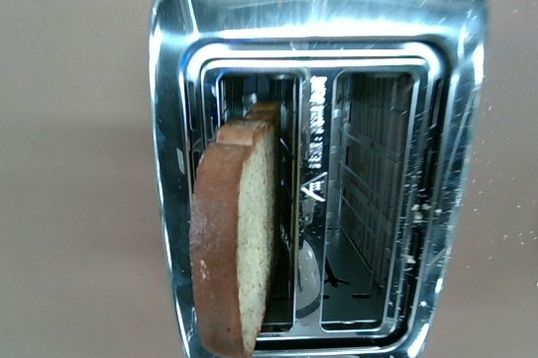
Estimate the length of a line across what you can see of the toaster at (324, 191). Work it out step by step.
Physical span ≈ 15.0 cm
Endpoints: (159, 191), (463, 191)
Apparent span = 463 − 159 = 304 px
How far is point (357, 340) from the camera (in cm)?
22.4
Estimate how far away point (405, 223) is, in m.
0.196
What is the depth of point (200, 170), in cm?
14.9
